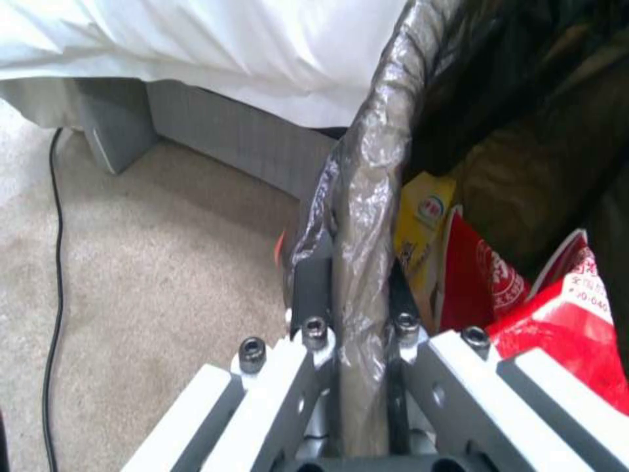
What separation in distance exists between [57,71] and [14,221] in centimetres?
29.7

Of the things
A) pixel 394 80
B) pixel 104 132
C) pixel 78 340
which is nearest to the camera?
pixel 394 80

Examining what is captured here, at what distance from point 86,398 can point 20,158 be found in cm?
48.8

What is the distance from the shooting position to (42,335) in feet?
1.625

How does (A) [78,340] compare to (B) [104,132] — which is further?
(B) [104,132]

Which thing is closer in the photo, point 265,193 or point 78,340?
point 78,340

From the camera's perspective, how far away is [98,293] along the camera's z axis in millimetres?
545

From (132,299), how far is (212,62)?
1.124 ft

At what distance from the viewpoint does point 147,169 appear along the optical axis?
72.3 cm

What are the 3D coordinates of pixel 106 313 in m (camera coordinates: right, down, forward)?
(-0.341, 0.093, 0.527)

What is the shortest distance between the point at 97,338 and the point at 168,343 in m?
0.108

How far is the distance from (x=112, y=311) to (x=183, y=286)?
114 mm

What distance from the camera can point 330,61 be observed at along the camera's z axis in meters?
0.353

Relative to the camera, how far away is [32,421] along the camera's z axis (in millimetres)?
430

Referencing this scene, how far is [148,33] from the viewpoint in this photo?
1.237ft

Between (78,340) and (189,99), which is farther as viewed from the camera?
(189,99)

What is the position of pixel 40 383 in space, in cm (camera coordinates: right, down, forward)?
(-39.1, 15.7, 45.8)

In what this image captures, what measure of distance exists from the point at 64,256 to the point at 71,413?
0.241 metres

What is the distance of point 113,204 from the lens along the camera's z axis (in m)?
0.658

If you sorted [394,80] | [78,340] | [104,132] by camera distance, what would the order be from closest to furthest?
[394,80], [78,340], [104,132]

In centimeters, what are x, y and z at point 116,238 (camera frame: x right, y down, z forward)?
(-37.7, 0.0, 61.3)

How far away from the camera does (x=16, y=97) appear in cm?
63.9

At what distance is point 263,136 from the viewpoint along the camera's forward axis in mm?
661
